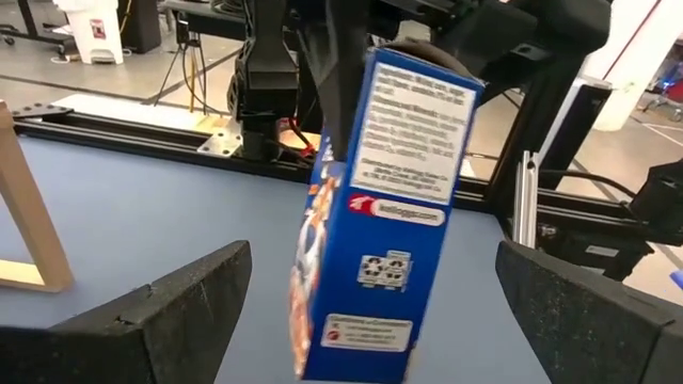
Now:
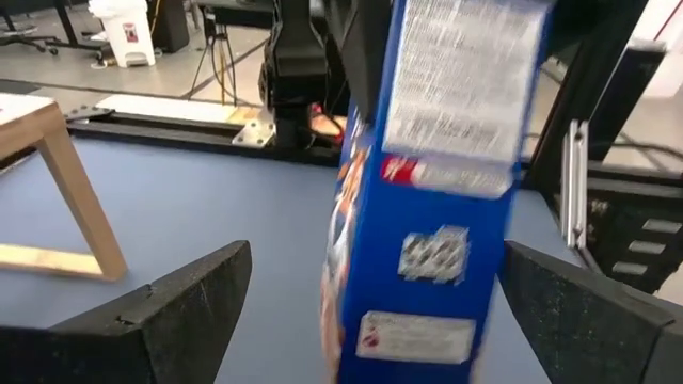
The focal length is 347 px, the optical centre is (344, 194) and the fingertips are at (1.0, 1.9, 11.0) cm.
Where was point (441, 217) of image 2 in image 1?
[392, 240]
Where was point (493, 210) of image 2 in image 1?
[433, 235]
